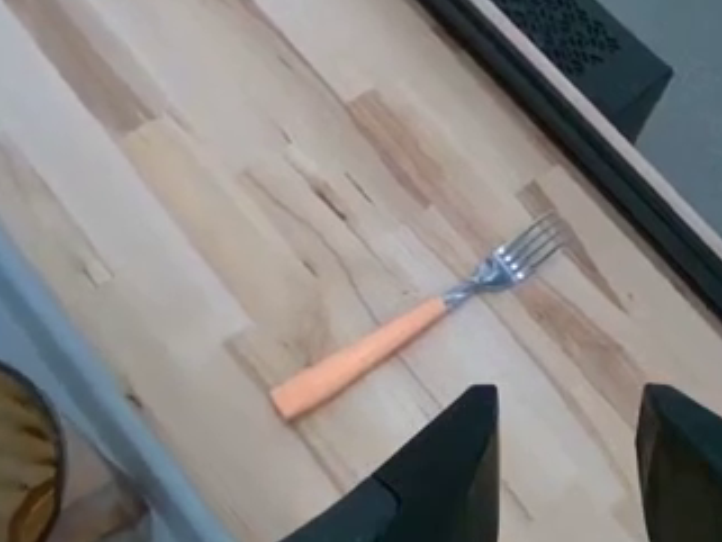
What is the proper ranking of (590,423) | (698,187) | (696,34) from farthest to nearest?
(696,34)
(698,187)
(590,423)

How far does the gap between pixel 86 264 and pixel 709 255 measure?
0.375 metres

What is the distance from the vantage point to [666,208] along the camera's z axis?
0.451 meters

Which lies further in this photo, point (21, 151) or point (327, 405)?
point (21, 151)

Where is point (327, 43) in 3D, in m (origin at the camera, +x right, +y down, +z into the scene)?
(-0.021, -0.156, 0.518)

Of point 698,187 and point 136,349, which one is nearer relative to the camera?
point 136,349

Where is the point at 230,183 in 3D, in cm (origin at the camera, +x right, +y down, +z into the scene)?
(-7.7, -5.4, 47.2)

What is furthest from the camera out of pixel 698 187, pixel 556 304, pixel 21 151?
pixel 698 187

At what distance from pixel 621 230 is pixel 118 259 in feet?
1.009

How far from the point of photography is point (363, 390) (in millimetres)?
417

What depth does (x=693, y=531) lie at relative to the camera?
7.4 centimetres

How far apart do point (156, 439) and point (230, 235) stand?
12.5cm

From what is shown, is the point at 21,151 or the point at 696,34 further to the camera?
the point at 696,34

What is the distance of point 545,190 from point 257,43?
0.717ft

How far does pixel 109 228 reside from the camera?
0.460 meters

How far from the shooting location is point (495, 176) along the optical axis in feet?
1.559

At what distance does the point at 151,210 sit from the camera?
465 millimetres

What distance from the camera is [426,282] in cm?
44.5

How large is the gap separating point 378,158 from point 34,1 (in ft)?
0.823

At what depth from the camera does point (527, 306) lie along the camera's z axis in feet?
1.434

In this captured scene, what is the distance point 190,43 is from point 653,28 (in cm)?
143.3

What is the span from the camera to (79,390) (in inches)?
16.36

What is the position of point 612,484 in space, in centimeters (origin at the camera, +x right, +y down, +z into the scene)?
(14.2, 12.2, 39.2)
